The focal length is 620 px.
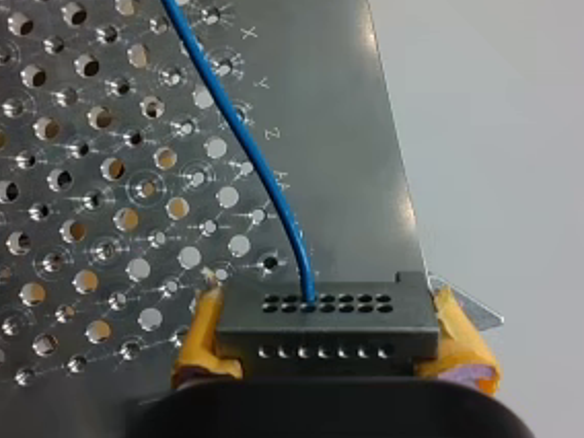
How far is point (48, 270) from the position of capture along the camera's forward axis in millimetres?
242

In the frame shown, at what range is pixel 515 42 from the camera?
276mm

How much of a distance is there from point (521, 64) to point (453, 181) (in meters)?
0.06

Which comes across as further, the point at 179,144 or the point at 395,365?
the point at 179,144

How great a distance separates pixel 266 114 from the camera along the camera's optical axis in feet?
0.81

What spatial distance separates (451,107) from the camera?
10.79 inches

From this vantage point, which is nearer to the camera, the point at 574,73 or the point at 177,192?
the point at 177,192

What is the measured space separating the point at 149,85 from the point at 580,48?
7.55 inches

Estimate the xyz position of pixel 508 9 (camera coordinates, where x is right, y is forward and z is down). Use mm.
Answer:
(97, 275, -94)

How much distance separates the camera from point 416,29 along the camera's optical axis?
0.27 metres

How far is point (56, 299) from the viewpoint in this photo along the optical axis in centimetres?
24.3

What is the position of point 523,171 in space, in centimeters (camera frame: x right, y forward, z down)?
(10.5, 27.8, -2.2)

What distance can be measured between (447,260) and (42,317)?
17.0 cm

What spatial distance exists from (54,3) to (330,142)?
4.62 inches

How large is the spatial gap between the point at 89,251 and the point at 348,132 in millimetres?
112

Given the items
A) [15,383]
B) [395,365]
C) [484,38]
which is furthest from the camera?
[484,38]

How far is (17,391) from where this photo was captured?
242 millimetres

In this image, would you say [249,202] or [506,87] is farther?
[506,87]

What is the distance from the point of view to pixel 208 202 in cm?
24.6

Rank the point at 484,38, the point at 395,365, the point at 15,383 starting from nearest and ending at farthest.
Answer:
the point at 395,365
the point at 15,383
the point at 484,38

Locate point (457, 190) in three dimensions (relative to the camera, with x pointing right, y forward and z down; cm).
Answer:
(7.4, 27.6, -1.3)

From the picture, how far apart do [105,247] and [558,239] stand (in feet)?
0.65

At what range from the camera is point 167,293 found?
0.25 meters
